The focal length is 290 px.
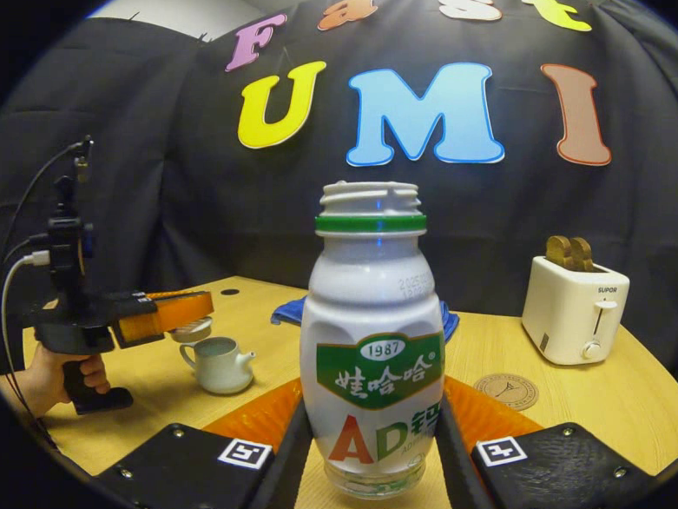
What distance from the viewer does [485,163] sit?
1.639 feet

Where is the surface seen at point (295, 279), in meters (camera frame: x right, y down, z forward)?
(-0.125, 0.080, 0.780)

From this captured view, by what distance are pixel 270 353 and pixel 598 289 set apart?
0.525 metres

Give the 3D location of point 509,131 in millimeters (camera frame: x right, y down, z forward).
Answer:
(359, -308, 461)

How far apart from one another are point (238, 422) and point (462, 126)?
0.650 m

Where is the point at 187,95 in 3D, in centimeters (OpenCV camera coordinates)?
(-63.1, -70.6, 80.4)

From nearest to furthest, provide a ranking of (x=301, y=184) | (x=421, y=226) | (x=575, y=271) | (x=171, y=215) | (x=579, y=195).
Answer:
(x=421, y=226) < (x=575, y=271) < (x=579, y=195) < (x=301, y=184) < (x=171, y=215)

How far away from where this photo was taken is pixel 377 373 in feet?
0.246

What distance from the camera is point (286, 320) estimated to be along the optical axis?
1.866ft

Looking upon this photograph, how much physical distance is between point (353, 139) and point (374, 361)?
65.0 cm

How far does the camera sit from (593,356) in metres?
0.257

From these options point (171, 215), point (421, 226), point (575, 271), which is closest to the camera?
point (421, 226)

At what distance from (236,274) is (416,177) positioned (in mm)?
653

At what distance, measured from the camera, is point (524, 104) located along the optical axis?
1.407 feet

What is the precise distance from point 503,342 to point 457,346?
92 mm

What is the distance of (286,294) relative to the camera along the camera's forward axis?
773 millimetres

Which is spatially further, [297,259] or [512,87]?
[297,259]

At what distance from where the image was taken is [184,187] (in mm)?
851

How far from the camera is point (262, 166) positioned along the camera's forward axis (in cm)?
75.4

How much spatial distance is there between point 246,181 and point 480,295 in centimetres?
74.0

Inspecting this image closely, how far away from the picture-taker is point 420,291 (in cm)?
8.1

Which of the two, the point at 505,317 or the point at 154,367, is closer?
the point at 154,367

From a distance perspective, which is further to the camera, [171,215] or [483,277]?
[171,215]
